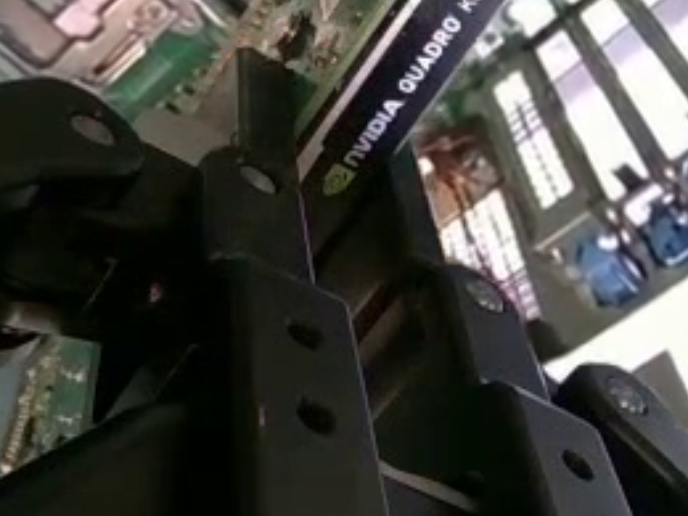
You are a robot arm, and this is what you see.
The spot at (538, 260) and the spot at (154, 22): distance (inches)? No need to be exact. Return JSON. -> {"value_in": 6}
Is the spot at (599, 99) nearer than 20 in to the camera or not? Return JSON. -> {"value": true}
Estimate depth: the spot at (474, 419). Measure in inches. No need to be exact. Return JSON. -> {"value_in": 4}
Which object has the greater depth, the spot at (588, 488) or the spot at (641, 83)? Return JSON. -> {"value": "spot at (641, 83)"}
